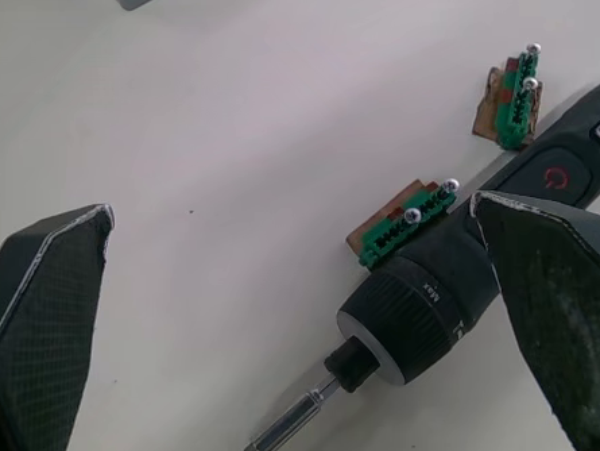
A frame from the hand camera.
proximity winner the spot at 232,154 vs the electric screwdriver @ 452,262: the electric screwdriver @ 452,262
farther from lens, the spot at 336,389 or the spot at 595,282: the spot at 336,389
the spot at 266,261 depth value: 22.6 centimeters
